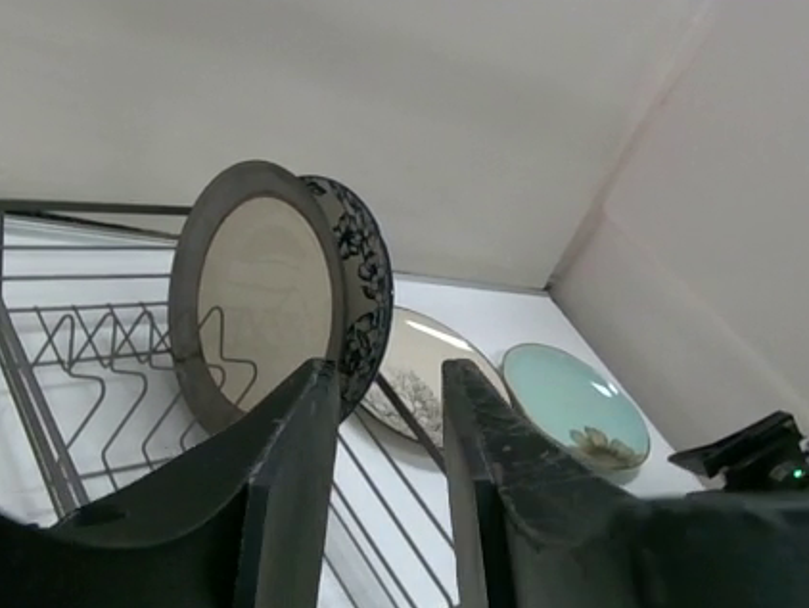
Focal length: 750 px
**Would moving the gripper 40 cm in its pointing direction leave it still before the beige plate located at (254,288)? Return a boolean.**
False

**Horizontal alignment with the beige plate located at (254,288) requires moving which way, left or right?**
Going by the photo, left.

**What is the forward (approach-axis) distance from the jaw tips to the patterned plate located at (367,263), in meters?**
About 0.255 m along the axis.

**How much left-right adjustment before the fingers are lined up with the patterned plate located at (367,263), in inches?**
1.0 in to the left.

